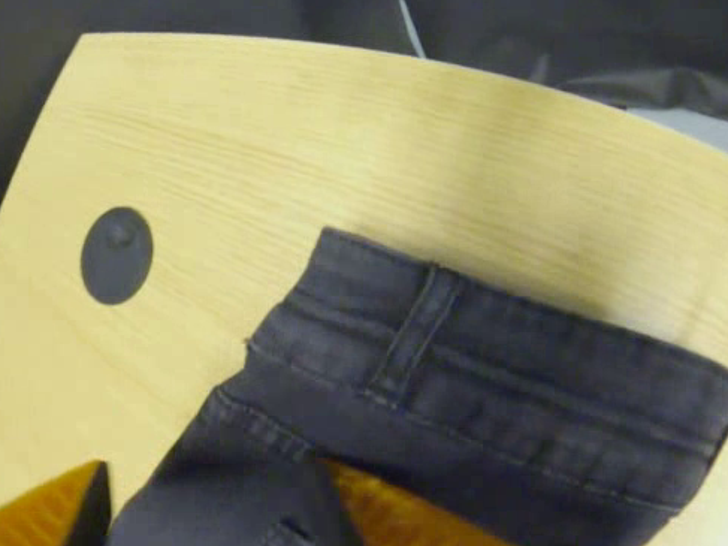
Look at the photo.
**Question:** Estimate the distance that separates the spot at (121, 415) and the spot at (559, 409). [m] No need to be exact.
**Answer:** Around 0.21 m.

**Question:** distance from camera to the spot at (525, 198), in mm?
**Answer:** Somewhere near 169 mm.

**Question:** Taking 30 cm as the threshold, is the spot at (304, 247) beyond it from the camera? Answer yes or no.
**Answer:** no

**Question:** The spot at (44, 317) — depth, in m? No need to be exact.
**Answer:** Close to 0.25 m.

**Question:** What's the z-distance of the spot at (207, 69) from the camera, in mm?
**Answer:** 231 mm from the camera.

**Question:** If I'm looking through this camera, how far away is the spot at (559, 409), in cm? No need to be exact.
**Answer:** Depth: 13 cm.

